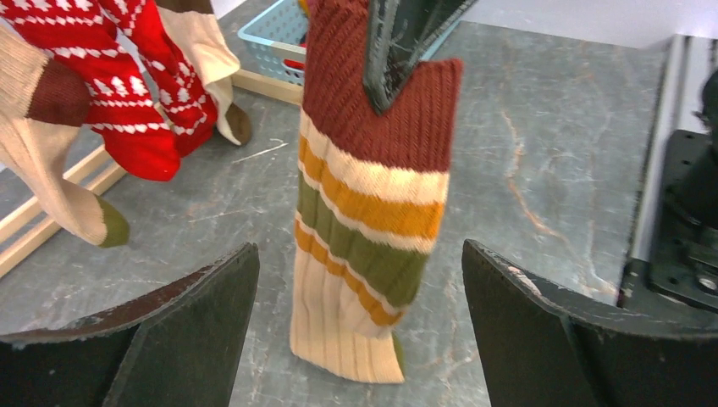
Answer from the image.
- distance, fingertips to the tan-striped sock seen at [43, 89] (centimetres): 24.5
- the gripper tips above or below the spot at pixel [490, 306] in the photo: above
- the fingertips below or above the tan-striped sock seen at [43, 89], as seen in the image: below
